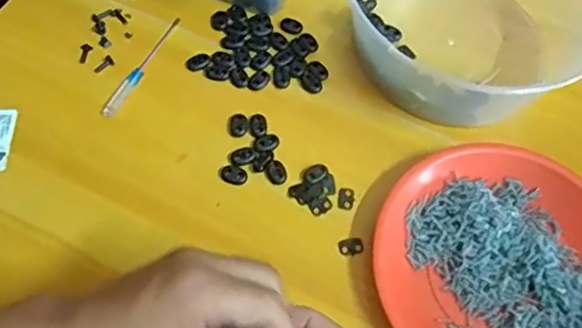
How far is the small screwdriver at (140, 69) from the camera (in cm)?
56.7
